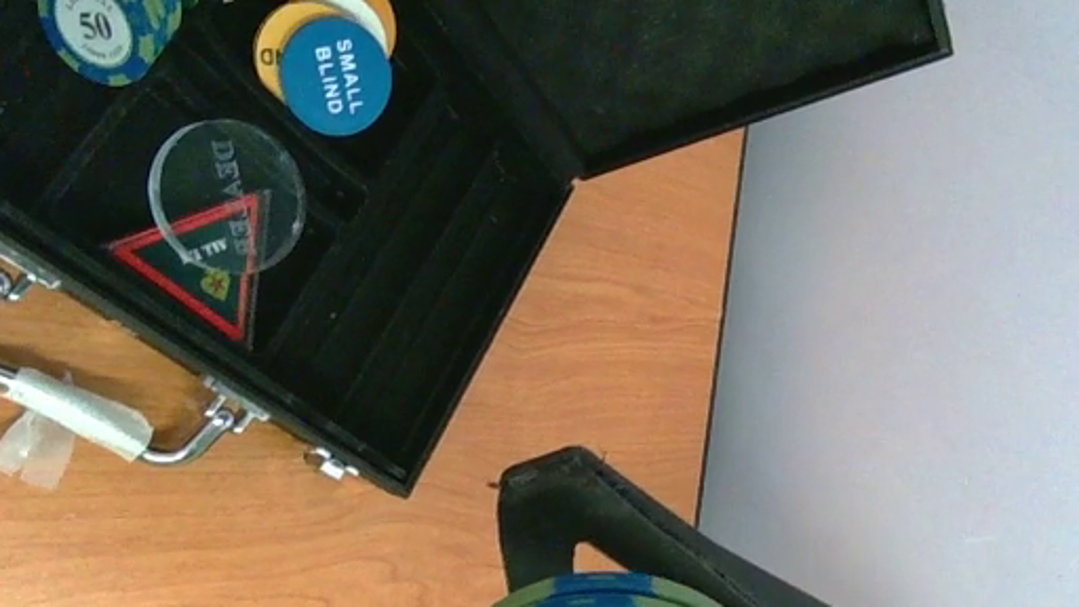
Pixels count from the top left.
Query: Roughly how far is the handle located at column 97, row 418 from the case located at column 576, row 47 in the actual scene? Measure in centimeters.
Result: 27.8 cm
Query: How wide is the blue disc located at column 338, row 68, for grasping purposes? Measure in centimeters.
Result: 4.7 cm
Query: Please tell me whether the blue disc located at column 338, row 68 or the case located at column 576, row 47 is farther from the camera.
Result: the case
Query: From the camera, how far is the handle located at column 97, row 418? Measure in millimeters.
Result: 313 mm
